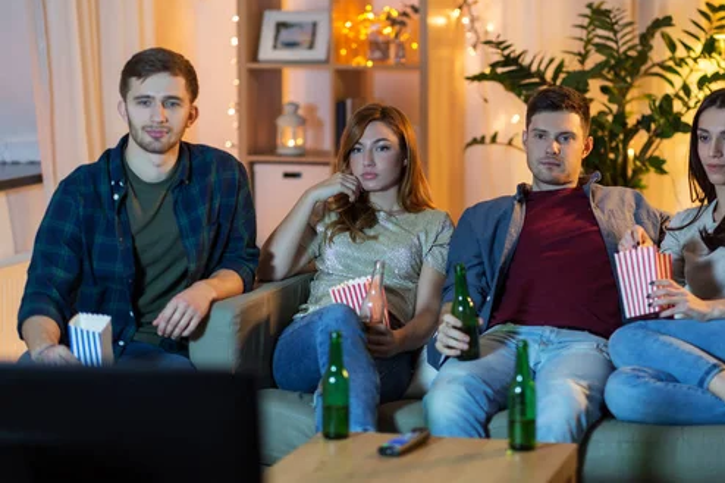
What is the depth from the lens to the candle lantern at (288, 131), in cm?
533.2
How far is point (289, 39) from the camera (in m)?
5.27
